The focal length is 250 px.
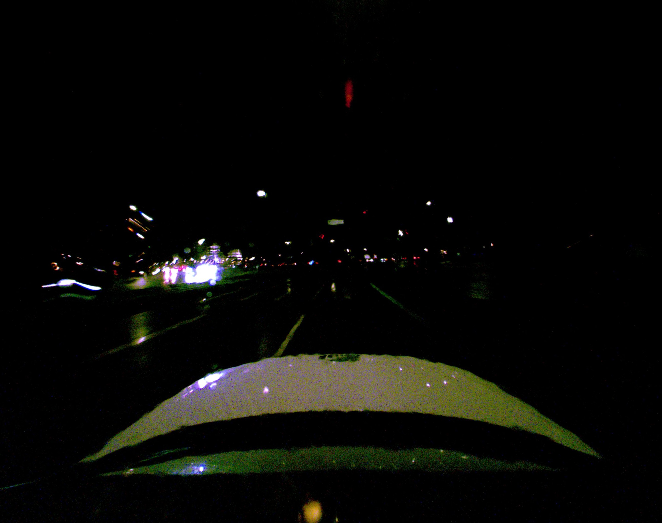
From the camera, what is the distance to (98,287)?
20005 millimetres

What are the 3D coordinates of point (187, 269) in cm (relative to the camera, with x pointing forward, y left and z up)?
(4430, 2642, -165)

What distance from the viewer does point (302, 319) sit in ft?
22.0

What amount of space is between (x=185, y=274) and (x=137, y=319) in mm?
42401

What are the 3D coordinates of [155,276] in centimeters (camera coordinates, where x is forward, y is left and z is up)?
(3948, 2865, -259)

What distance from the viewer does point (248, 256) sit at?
2331cm

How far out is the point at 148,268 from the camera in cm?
3900

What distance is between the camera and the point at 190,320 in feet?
22.1

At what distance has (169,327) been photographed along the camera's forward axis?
6025 mm

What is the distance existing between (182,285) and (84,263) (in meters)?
53.5

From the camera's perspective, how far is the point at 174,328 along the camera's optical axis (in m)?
6.03

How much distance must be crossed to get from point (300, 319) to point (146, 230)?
27.6m

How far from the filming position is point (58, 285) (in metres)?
18.1

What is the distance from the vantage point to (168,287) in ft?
50.2

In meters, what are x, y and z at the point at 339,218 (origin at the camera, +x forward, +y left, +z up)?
(26.24, -0.44, 4.33)

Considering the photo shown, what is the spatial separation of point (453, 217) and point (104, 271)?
136 ft
